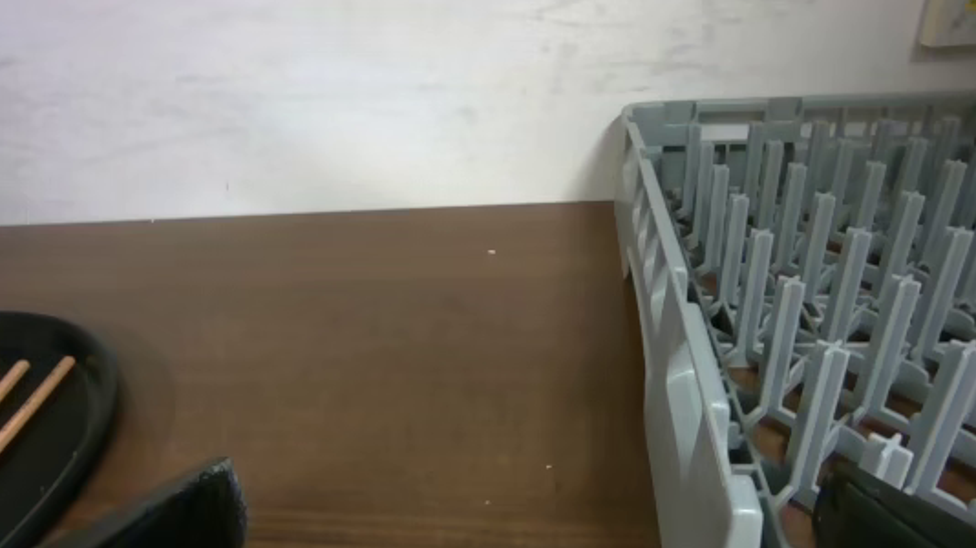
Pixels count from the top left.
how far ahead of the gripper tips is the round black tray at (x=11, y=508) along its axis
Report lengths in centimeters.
15.2

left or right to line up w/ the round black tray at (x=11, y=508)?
left

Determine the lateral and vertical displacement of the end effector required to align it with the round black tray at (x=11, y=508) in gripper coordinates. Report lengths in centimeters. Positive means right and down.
(-26.5, 16.7)

